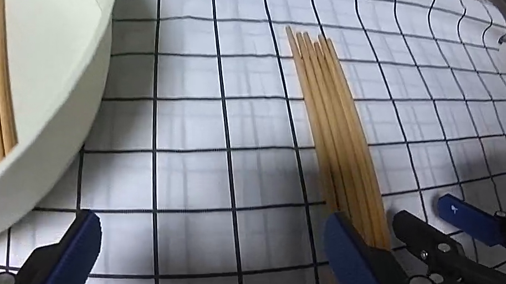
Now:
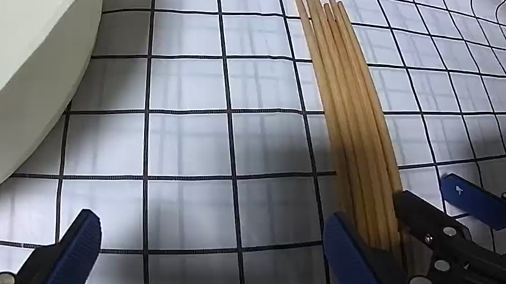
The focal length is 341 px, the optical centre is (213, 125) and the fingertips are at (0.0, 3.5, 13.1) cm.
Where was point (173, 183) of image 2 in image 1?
[180, 215]
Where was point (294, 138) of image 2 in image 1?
[288, 173]
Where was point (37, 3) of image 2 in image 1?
[49, 46]
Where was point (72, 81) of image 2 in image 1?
[86, 125]
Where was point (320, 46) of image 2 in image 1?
[310, 83]
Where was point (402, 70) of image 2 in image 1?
[388, 102]
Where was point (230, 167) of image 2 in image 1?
[230, 200]
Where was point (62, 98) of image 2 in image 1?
[78, 138]
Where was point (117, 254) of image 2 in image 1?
[131, 279]
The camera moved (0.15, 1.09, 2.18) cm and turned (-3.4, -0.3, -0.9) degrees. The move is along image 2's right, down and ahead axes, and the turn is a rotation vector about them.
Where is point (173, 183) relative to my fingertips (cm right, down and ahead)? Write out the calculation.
Match in image 1: (180, 215)
Lens distortion: too large to triangulate
Estimated depth ≈ 17.7 cm
Right of the camera = (x − centre x) × depth / focal length = (173 − 213) × 17.7 / 341 = -2.1 cm
Down from the camera = (y − centre y) × depth / focal length = (183 − 125) × 17.7 / 341 = 3.0 cm
From the fingertips = (right, down, depth) − fingertips = (-2.1, 3.0, 17.7) − (0.0, 3.5, 13.1) = (-2.1, -0.5, 4.6) cm
Is that point where the fingertips would close? no
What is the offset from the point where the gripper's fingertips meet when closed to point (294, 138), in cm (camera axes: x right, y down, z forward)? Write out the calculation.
Match in image 1: (288, 173)
Lens distortion: small
Corrected for the turn = (288, 173) rotated by (3.4, 0.3, 0.9) degrees = (289, 154)
Shift in y = 154 − 138 = 16 px
Pixels from centre = 154 − 125 = 29 px
Depth = (focal length × move down − pixels from centre × move ahead) / shift = (341 × 1.09 − 29 × 2.18) / 16 = (371.69 − 63.22) / 16 = 308.47 / 16 = 19.3 cm
Right of the camera = (x − centre x) × depth / focal length = (294 − 213) × 19.3 / 341 = 4.6 cm
Down from the camera = (y − centre y) × depth / focal length = (138 − 125) × 19.3 / 341 = 0.7 cm
From the fingertips = (right, down, depth) − fingertips = (4.6, 0.7, 19.3) − (0.0, 3.5, 13.1) = (4.6, -2.8, 6.2) cm
Is that point where the fingertips would close? no
